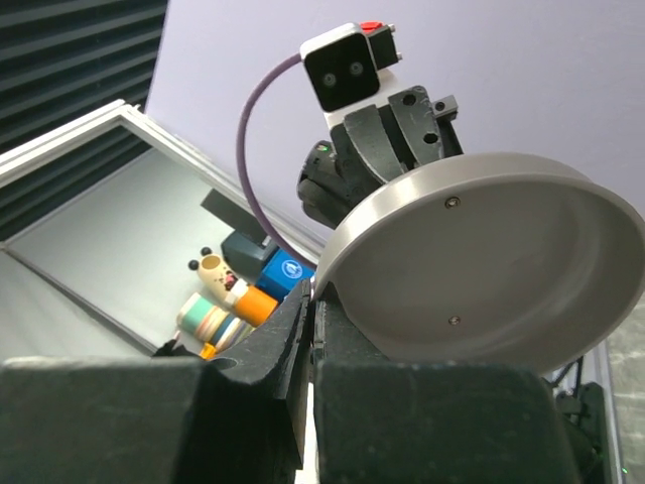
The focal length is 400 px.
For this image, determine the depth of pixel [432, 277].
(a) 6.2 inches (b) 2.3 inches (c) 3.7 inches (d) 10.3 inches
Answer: a
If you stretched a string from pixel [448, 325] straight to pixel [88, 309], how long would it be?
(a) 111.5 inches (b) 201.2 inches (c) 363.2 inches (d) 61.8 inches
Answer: a
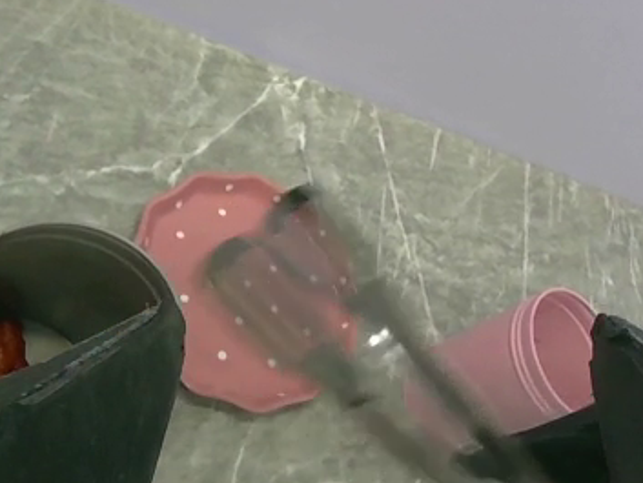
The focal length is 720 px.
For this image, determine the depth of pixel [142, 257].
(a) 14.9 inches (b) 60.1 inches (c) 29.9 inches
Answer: a
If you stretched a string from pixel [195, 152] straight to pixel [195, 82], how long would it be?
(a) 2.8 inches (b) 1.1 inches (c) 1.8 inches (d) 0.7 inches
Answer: a
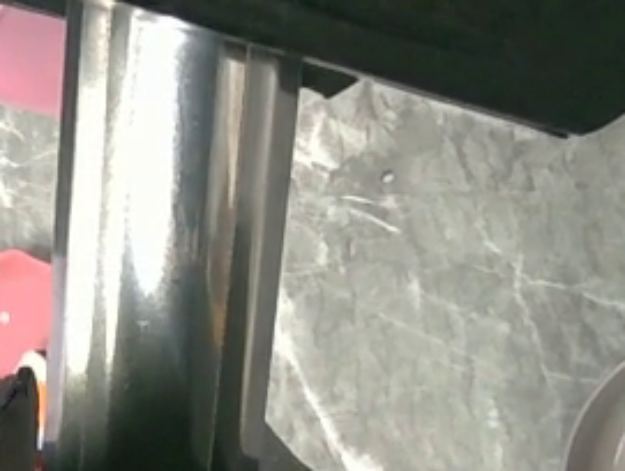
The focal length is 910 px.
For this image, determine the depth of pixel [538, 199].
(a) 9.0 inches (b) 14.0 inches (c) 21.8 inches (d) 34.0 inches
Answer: b
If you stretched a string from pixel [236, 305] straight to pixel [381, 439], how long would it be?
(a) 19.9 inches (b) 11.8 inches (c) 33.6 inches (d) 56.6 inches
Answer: b
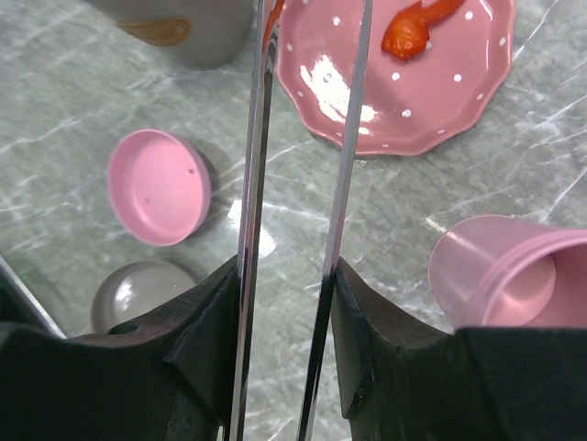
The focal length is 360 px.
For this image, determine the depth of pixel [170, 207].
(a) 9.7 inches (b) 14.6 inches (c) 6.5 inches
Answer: b
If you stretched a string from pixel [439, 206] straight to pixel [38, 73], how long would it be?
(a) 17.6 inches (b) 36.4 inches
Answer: a
